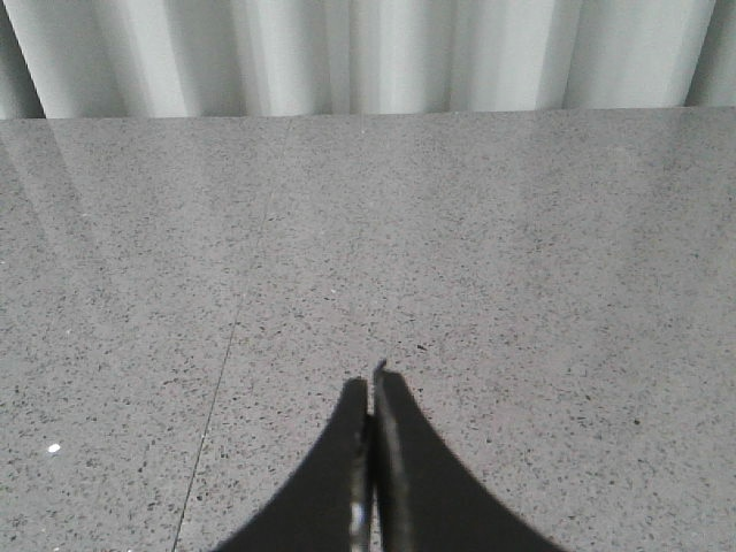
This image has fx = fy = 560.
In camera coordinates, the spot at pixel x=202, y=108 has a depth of 63.5 cm.
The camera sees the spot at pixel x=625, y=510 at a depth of 27.6 cm.
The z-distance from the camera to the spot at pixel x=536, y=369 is 34.4 cm.
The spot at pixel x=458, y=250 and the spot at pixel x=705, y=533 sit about 23.6 cm from each other.
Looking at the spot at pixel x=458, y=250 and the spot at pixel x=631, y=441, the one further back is the spot at pixel x=458, y=250.
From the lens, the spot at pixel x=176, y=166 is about 55.4 cm away.
